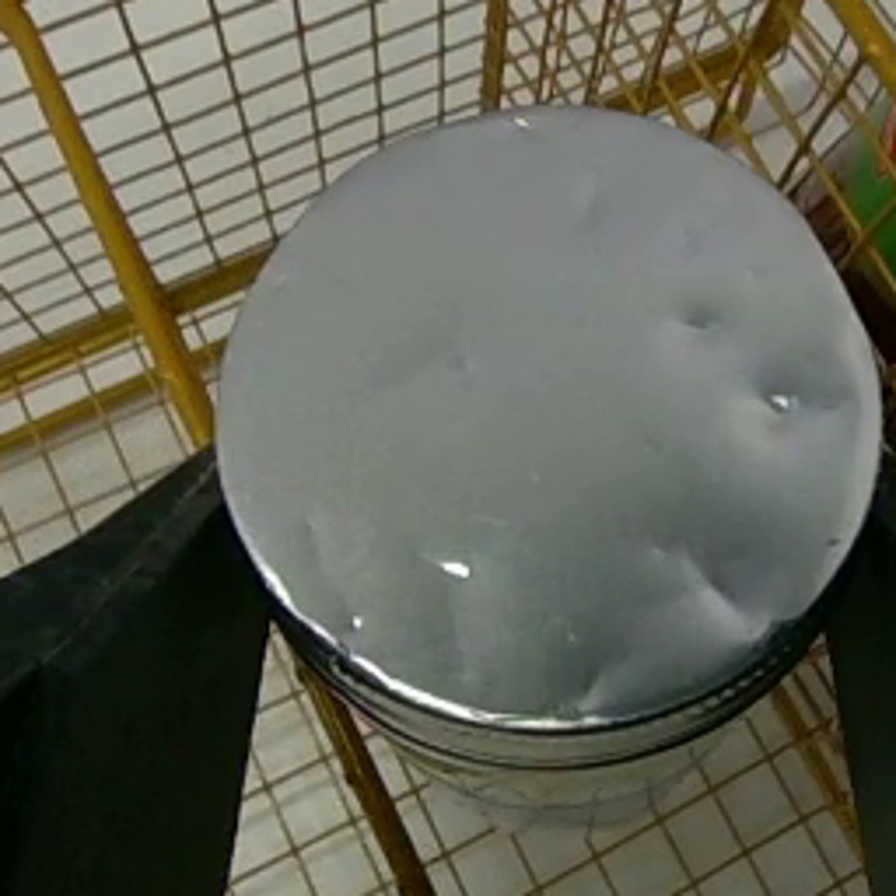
Q: Width of the silver-lidded jar at (551, 407) please. [m] Leave out the unit.
A: 0.055
Q: How far into the scene is the silver-lidded jar at (551, 407), counting from the camera (m)? Leave out the unit.
A: 0.111
